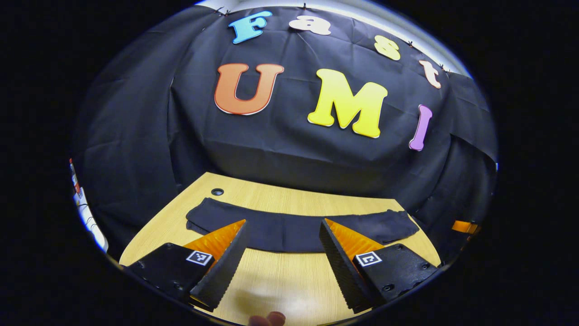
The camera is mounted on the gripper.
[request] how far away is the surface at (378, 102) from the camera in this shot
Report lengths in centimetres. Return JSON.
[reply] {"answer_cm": 50.5}
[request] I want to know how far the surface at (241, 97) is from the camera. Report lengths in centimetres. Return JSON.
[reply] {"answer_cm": 52.8}
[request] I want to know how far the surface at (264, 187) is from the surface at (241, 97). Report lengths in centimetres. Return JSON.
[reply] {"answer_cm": 45.7}
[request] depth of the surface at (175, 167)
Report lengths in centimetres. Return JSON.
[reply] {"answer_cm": 61.6}
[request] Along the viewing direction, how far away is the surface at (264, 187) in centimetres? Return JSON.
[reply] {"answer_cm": 62.1}
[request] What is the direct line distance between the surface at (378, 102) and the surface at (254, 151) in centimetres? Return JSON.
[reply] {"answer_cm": 61.7}
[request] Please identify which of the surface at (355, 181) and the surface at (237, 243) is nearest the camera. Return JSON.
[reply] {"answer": "surface at (237, 243)"}
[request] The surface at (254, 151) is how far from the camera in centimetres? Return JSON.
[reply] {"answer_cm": 60.1}
